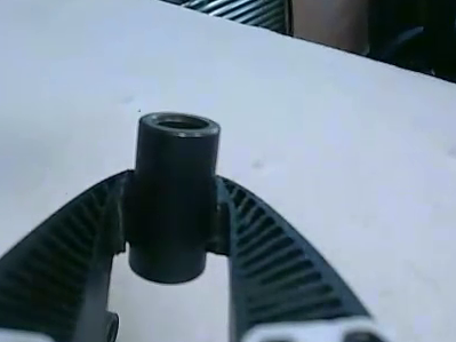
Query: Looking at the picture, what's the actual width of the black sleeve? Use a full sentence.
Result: The black sleeve measures 0.9 inches across.
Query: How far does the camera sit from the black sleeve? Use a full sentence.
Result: The distance from the camera to the black sleeve is 4.9 inches.
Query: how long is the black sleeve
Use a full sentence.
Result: Lengthwise, the black sleeve comes in at around 1.6 inches.
